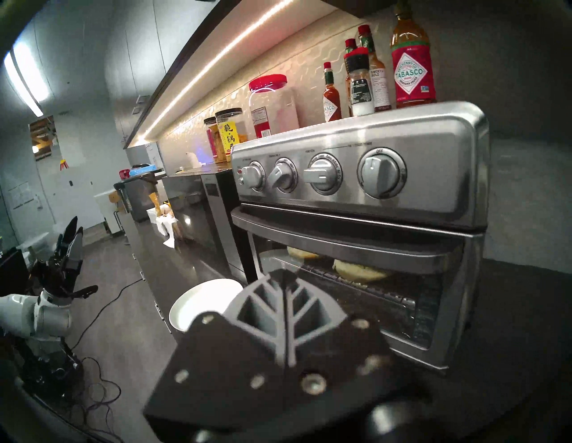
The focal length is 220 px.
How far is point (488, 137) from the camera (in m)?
0.141
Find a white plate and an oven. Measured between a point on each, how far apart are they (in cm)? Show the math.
White plate: at (213, 294), depth ≈ 55.5 cm
Oven: at (368, 205), depth ≈ 22.6 cm
Difference across the image ≈ 34.8 cm
Depth difference = 55.5 - 22.6 = 32.9 cm
Distance = √(difference across the image² + depth difference²) = √(34.8² + 32.9²) = 47.9 cm
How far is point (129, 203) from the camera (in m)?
1.529
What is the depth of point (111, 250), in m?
3.691
